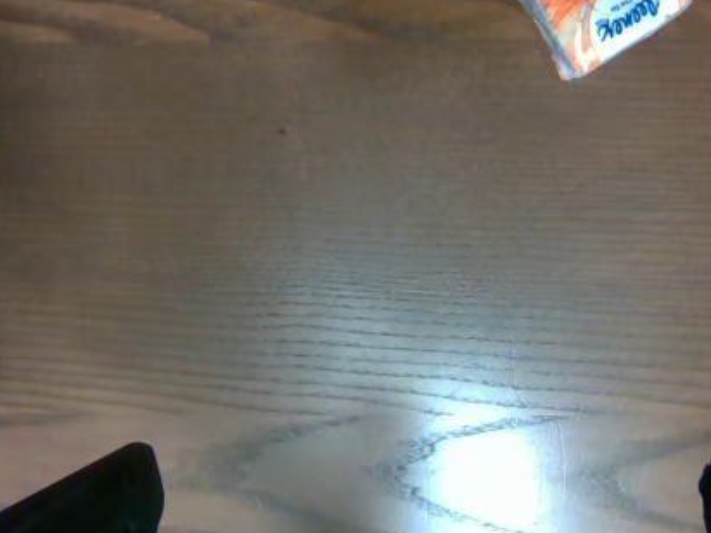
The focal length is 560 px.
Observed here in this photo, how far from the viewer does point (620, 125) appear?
24.0 cm

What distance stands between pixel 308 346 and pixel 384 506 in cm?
9.9

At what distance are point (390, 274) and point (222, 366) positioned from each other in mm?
99

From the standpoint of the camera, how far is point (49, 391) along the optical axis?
0.311 metres

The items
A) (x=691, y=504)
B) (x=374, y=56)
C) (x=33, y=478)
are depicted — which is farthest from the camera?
(x=33, y=478)

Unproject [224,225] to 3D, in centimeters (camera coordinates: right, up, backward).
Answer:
(-6.1, 1.9, -27.7)

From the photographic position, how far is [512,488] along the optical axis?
288 mm

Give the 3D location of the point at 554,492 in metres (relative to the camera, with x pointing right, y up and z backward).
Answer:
(0.106, -0.120, -0.285)

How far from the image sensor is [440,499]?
0.295 metres

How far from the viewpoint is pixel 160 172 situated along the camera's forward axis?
275mm

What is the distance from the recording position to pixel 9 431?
320 millimetres

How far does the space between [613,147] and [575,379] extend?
0.114 meters

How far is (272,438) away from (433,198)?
0.151 meters

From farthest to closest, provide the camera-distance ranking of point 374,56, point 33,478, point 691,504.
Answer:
1. point 33,478
2. point 691,504
3. point 374,56

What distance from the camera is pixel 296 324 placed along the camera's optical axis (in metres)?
0.284

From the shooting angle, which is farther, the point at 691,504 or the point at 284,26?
the point at 691,504

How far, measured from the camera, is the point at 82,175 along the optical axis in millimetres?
281

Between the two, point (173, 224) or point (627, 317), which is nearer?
point (627, 317)

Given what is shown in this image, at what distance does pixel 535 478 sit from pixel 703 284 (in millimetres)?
131

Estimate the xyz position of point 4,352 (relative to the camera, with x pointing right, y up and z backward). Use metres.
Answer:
(-0.178, -0.044, -0.309)

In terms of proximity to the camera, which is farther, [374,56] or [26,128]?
[26,128]

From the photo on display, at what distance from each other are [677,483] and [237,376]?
0.237 meters

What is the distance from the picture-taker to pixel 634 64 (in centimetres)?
23.4
